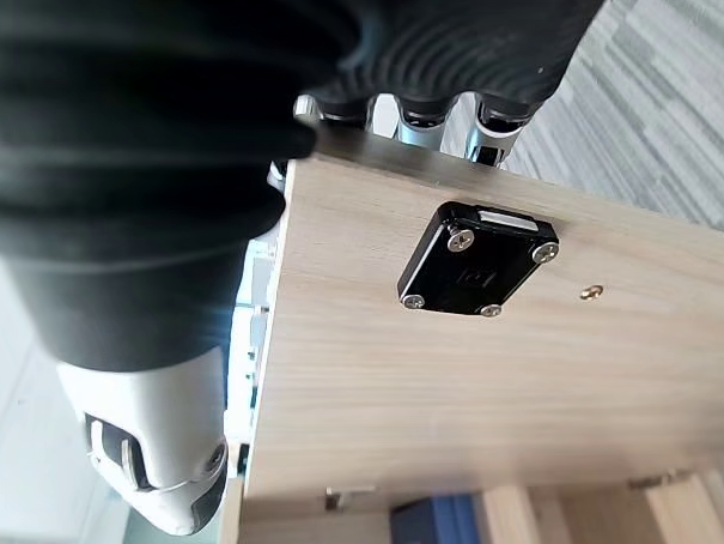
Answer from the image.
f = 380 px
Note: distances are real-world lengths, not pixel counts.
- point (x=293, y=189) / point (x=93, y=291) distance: 5.7 centimeters
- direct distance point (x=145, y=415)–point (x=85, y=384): 1.6 centimeters
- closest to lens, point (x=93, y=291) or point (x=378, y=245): Point (x=93, y=291)
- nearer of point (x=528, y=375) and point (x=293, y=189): Point (x=293, y=189)
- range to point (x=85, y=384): 7.6 centimeters
